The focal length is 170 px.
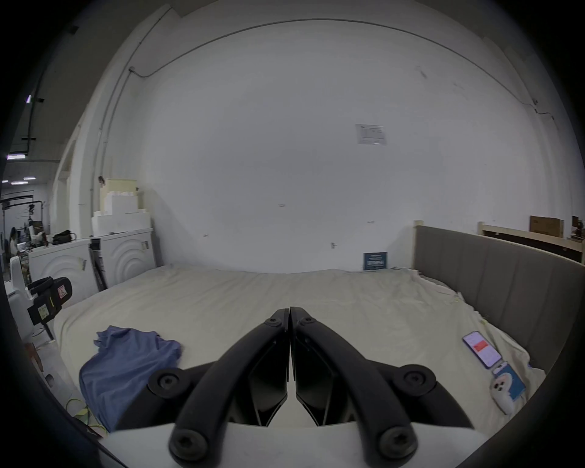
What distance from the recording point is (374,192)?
42.09 inches

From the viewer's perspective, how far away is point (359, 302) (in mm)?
675

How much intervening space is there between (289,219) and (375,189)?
2.042ft

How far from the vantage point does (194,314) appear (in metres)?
0.593

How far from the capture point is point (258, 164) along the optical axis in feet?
3.799

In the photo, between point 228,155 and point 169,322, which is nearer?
point 169,322

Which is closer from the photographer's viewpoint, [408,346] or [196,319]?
[408,346]

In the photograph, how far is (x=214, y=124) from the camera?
3.804 feet

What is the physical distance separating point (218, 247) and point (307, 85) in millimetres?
1467

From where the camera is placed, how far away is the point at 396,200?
1052 millimetres

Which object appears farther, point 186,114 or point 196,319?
point 186,114

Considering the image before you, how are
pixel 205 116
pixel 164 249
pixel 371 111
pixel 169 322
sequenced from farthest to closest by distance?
pixel 164 249, pixel 205 116, pixel 371 111, pixel 169 322

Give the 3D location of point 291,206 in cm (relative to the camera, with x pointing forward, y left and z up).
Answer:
(116.2, 1.0, 19.2)

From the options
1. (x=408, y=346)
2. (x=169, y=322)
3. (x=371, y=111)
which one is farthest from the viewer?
(x=371, y=111)

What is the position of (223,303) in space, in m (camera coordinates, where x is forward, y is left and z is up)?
(0.714, 0.319, -0.314)

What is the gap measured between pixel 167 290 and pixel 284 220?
0.870 meters

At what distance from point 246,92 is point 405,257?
1.800 meters

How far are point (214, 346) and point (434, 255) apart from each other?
108.3 centimetres

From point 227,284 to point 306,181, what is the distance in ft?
2.705

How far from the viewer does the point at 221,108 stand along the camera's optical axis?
44.64 inches

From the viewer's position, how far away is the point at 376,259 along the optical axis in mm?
1118

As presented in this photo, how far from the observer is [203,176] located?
1229 millimetres

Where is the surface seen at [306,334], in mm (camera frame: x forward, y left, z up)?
(74, -7, -48)
